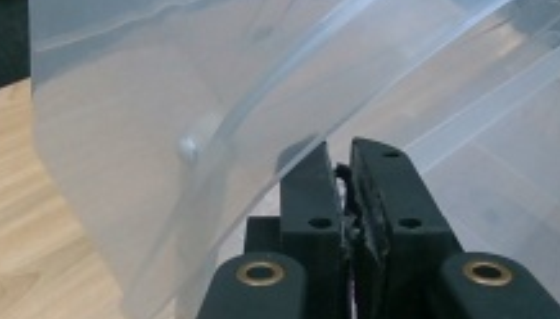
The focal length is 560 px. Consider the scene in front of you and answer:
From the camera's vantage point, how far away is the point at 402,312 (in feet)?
0.278

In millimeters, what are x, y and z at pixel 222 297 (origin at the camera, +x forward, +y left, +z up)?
(71, 7, -18)

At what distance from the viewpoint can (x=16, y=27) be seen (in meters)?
1.646

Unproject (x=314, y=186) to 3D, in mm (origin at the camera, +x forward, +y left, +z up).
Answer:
(101, -6, -5)

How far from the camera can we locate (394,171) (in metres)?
0.104

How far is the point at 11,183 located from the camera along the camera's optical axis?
399 millimetres

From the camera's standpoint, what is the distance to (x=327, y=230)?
86 mm

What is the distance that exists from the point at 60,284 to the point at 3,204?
0.080 m

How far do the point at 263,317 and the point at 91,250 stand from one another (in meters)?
0.325

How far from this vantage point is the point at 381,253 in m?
0.085

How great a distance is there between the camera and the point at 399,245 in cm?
8.2

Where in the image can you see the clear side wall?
[140,119]

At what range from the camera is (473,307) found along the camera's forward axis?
6.8cm
